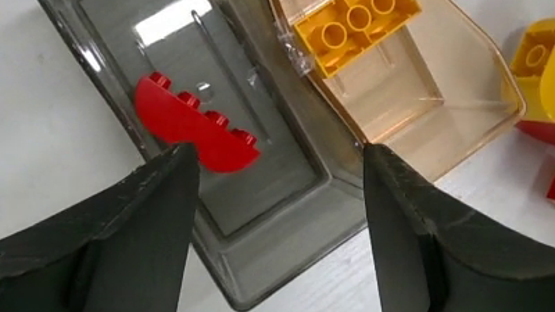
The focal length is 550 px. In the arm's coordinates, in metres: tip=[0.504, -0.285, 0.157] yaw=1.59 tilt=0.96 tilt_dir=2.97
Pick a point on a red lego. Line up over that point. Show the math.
Red lego: at (172, 118)
Going straight down, the gripper lands at: (229, 141)
Gap right in the picture ≈ -0.024 m
Gap up in the picture ≈ 0.010 m
Picture right, in the arm's axes = (cos(yaw), sin(yaw)) = (cos(1.59), sin(1.59)) = (-0.019, 1.000)
Picture up, in the arm's axes = (-sin(yaw), cos(yaw)) = (-1.000, -0.019)
Move = gap right × picture right + gap up × picture up = -0.024 × (-0.019, 1.000) + 0.010 × (-1.000, -0.019) = (-0.010, -0.024) m
Target = tip + move = (0.504, -0.285) + (-0.010, -0.024) = (0.494, -0.309) m
Length of the move = √((-0.010)² + (-0.024)²) = 0.026 m
Lined up before the move (within 0.02 m)? 0.026 ≥ 0.02, so no
